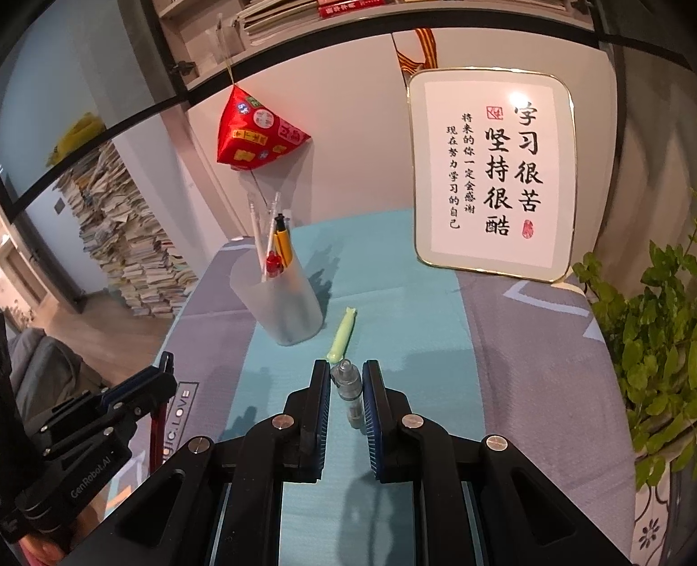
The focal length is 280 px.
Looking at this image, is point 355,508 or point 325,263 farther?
point 325,263

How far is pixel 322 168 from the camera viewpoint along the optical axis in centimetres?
61.1

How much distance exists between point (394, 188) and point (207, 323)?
19.46 inches

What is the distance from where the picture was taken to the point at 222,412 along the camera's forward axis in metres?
0.255

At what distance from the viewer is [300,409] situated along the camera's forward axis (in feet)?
0.280

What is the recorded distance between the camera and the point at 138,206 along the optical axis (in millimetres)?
776

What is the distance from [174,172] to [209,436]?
25.36 inches

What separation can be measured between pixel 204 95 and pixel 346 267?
585mm

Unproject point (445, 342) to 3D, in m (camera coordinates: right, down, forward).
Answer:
(0.094, 0.057, 0.253)

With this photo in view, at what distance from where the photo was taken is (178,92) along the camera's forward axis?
1.536ft

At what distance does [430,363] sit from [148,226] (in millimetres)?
1079

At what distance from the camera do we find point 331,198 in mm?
668

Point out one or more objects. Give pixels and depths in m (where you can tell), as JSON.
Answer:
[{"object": "pale green bullet-shaped eraser pen", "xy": [343, 336], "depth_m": 0.280}, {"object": "gold-rimmed calligraphy plaque", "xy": [496, 174], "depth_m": 0.252}, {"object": "grey-and-clear retractable pen", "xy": [348, 394]}, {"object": "green leafy plant", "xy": [663, 331]}]

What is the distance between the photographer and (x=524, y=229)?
0.256 meters

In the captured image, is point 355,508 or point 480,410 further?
point 480,410

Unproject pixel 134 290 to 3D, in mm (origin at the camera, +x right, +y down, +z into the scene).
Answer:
(-1187, 28, 1208)

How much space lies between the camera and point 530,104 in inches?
7.93

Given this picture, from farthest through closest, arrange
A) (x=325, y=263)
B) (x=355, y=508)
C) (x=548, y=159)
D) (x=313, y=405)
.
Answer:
(x=325, y=263), (x=548, y=159), (x=355, y=508), (x=313, y=405)
